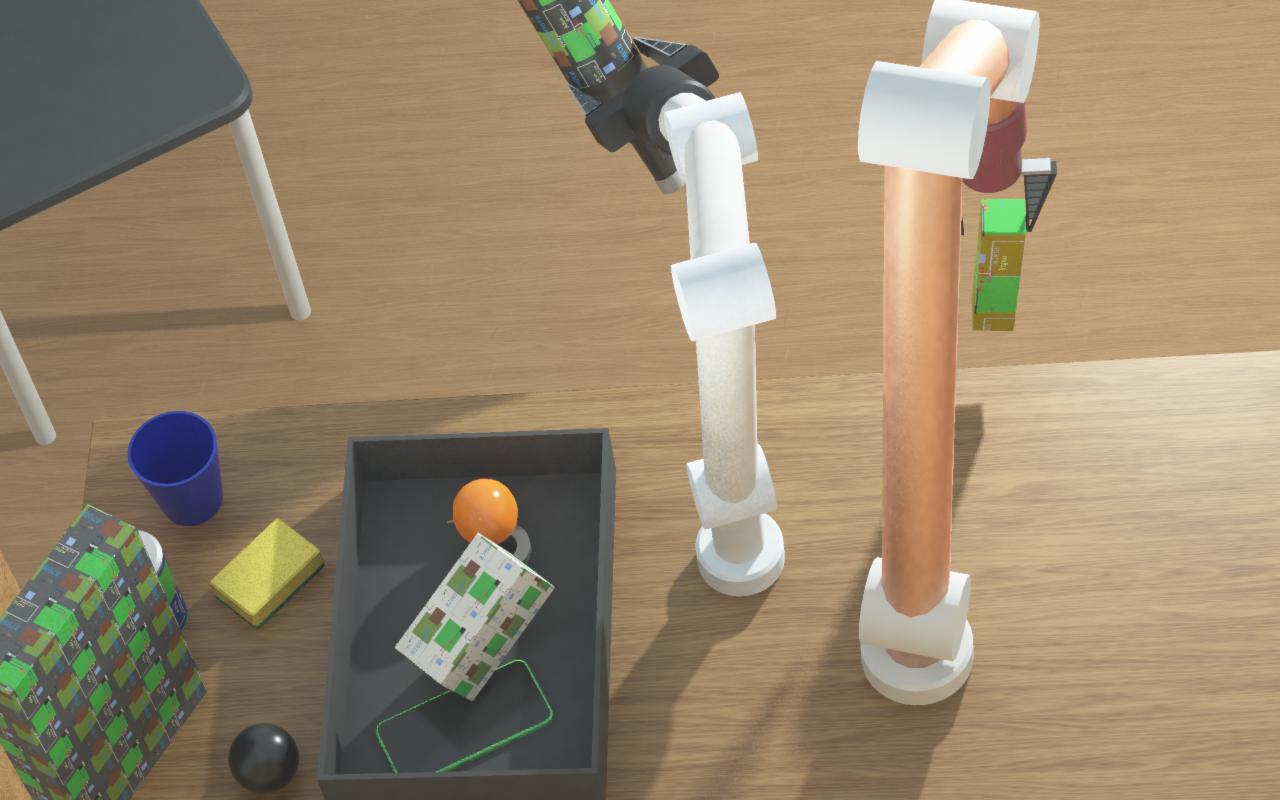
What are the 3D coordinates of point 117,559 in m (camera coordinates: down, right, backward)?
(0.142, -0.465, -2.753)

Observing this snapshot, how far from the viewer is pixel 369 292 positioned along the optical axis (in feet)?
13.827

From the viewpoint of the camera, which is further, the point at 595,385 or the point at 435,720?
the point at 595,385

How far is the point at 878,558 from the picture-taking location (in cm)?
288.9

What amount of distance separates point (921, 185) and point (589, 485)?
0.754 metres

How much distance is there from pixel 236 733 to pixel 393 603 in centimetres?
20.0

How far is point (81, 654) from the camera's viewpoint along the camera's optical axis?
9.053ft

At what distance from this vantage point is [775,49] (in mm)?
4389

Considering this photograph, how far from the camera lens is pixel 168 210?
14.205ft

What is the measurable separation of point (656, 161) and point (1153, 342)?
3.781ft

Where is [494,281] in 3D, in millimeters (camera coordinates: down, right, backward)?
(-161, -198, -4205)

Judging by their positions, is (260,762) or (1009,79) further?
(260,762)

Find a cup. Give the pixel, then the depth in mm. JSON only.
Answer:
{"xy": [179, 466], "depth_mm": 3138}

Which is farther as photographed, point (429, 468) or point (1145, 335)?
point (1145, 335)

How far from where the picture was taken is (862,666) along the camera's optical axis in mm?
2950

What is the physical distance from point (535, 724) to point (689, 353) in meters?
1.233

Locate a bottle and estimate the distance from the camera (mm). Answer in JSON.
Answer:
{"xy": [598, 62], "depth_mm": 3031}

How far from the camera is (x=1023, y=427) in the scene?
3091mm

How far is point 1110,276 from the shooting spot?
4.111 metres
